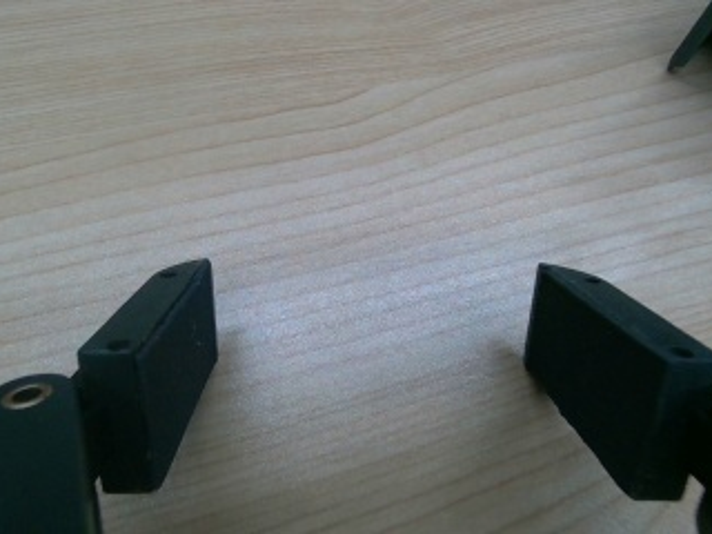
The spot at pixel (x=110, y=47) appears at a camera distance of 6 in.
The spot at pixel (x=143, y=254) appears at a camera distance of 5 in.
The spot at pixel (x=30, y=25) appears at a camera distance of 6 in.
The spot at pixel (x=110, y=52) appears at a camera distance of 6 in.
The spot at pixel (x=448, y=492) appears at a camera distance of 4 in.
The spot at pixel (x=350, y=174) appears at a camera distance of 5 in.
